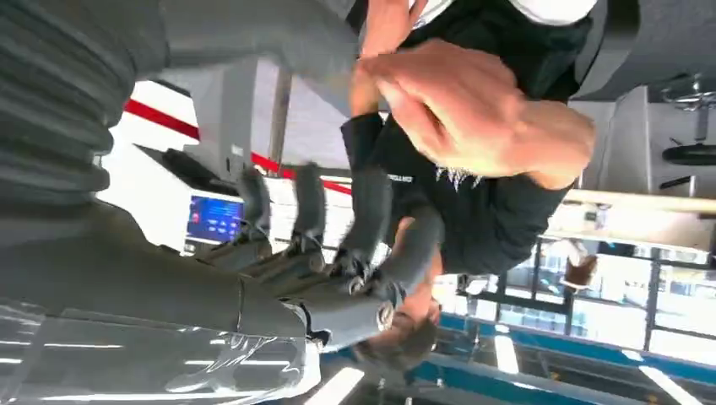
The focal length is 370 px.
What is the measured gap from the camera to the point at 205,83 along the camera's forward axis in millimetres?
1308
